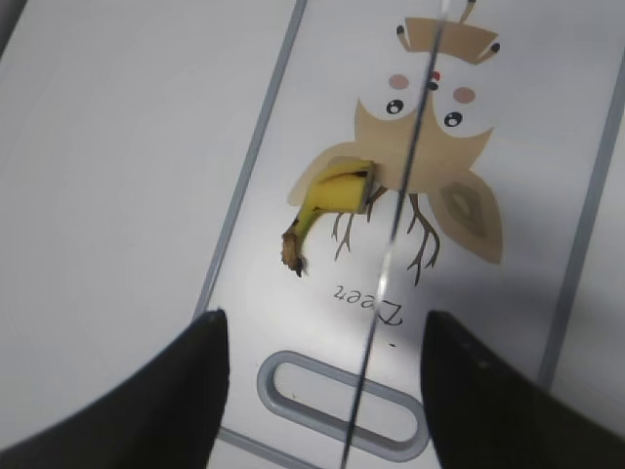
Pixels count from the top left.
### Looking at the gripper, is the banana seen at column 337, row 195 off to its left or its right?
Right

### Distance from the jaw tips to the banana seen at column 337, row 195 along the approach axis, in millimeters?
Roughly 183 mm

